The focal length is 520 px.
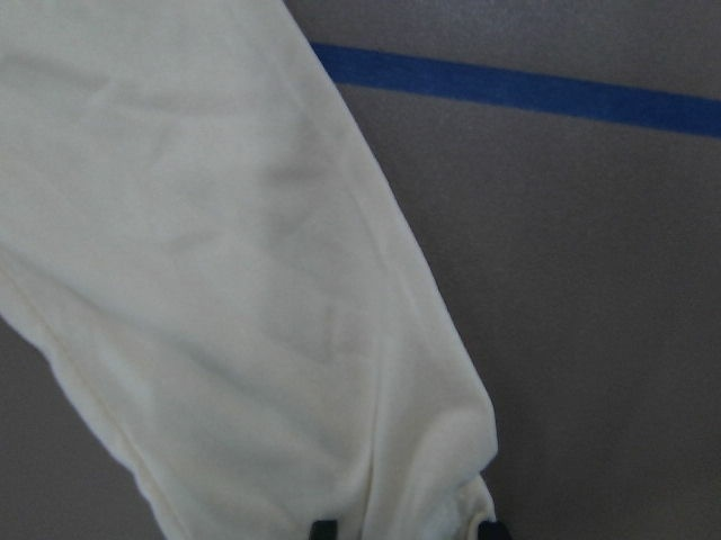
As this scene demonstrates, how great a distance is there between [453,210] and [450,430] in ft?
0.196

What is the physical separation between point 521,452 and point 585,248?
0.060 metres

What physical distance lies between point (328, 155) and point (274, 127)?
17 mm

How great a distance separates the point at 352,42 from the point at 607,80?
0.233 feet

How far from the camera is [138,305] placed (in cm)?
14.9

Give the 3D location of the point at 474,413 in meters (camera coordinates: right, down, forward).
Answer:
(0.030, 0.039, 0.139)

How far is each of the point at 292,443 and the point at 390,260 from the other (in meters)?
0.059

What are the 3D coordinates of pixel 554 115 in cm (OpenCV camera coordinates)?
(5.3, -4.2, 14.3)

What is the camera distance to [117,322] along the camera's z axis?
15.0 cm

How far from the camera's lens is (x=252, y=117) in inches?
5.82

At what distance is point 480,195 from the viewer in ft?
0.477

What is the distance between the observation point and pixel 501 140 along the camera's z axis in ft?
0.474

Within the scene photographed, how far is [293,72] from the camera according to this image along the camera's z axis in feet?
0.480

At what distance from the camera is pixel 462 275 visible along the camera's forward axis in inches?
5.77

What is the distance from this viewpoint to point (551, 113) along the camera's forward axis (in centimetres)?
14.3

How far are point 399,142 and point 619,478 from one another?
11.3cm

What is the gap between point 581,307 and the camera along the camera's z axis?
0.476ft

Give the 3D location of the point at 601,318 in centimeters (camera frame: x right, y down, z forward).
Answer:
(6.6, 1.4, 14.5)
